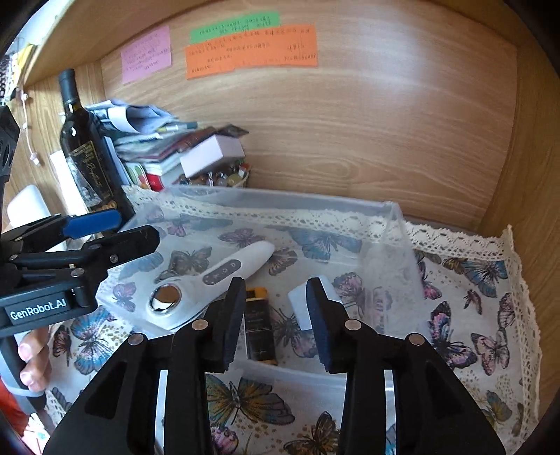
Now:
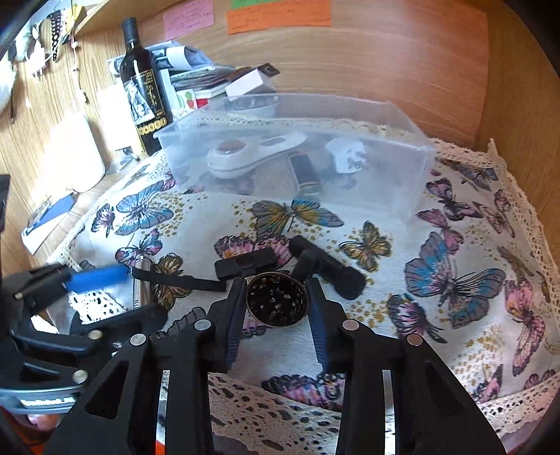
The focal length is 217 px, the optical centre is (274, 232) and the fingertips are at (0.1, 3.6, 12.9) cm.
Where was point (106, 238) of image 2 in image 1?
[68, 368]
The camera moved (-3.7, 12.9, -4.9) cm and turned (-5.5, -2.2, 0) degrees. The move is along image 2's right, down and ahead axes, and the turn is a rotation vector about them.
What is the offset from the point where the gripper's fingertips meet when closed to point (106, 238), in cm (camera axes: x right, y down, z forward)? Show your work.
In image 1: (68, 368)
Lens distortion: too large to triangulate
Estimated depth ≈ 18.3 cm
Right of the camera ≈ -18.3 cm
Down from the camera ≈ 0.7 cm
From the fingertips = (right, down, depth) − fingertips = (-18.3, 0.7, 18.3) − (0.1, 3.6, 12.9) = (-18.4, -2.9, 5.4) cm
If I closed now, would that point be between the fingertips? no
